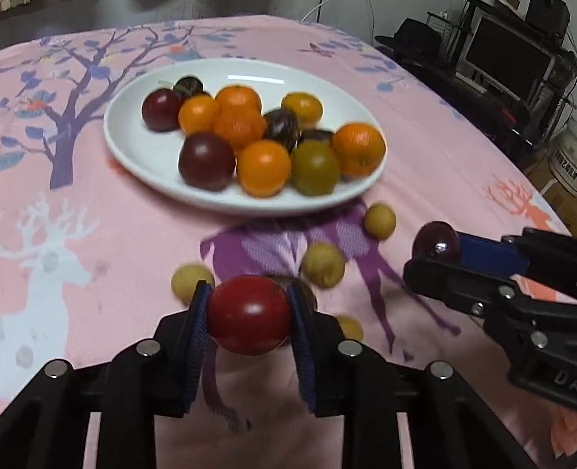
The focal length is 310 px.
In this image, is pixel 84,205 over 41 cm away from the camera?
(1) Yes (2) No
2
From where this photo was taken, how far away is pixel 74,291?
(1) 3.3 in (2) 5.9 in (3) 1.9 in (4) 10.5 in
2
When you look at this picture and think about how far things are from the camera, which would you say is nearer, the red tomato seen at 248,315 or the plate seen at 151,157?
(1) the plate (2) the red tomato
2
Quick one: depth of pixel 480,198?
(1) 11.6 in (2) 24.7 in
1
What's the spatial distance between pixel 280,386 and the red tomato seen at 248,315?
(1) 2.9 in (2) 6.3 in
1
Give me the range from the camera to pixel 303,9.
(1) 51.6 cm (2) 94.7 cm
2
